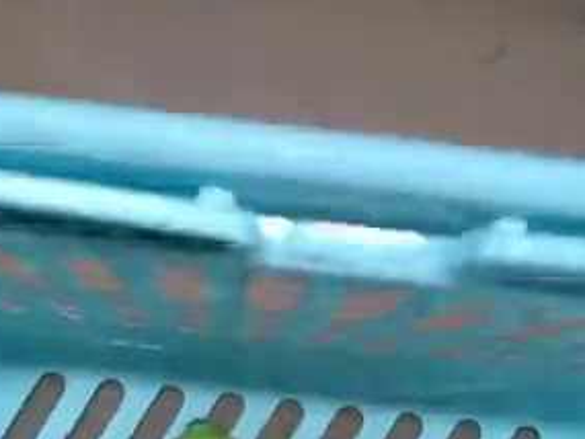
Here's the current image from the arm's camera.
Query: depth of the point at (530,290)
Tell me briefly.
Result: Estimated at 13.9 centimeters.
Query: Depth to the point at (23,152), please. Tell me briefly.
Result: The point at (23,152) sits about 11.7 centimeters away.
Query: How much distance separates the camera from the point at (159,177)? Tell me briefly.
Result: Maybe 12.0 centimeters.
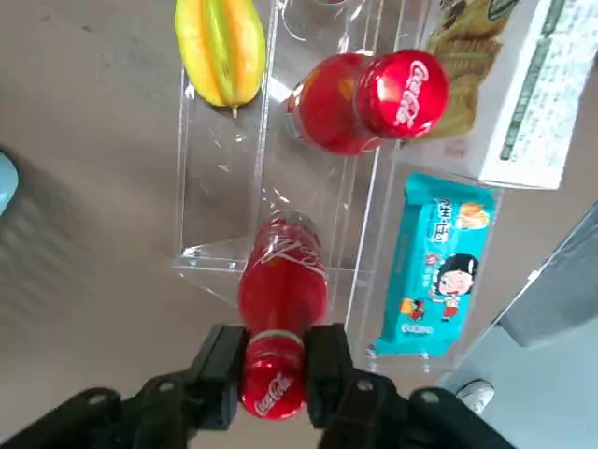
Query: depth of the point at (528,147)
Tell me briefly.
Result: Estimated at 13.7 centimeters.
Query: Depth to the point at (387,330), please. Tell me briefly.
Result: The point at (387,330) sits about 23.7 centimeters away.
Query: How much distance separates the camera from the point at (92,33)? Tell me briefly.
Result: Maybe 32.1 centimeters.
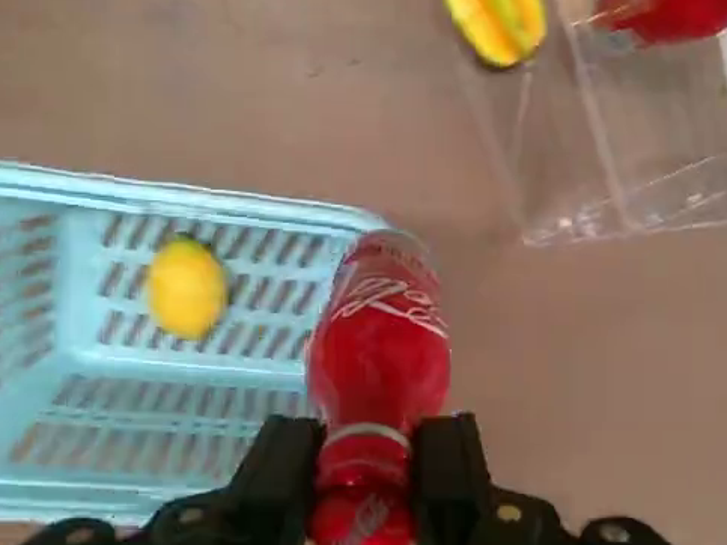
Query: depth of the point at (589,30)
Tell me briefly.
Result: Estimated at 51.3 centimeters.
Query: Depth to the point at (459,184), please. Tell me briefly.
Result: The point at (459,184) sits about 54.4 centimeters away.
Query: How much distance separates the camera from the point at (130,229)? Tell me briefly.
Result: Maybe 53.5 centimeters.
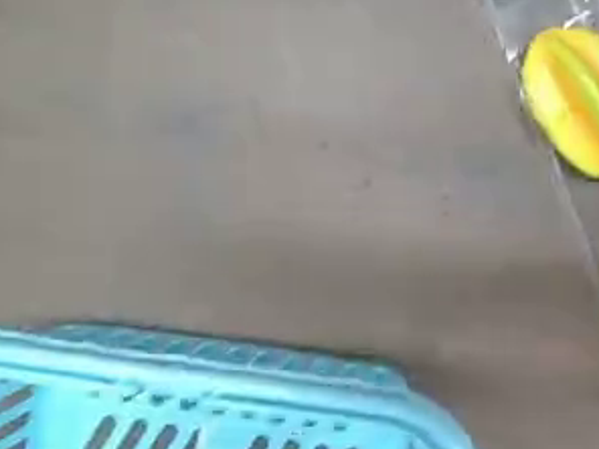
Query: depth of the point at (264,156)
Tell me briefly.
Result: Estimated at 54.9 centimeters.
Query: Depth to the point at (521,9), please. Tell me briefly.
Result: The point at (521,9) sits about 51.5 centimeters away.
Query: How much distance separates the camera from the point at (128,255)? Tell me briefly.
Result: Maybe 56.7 centimeters.
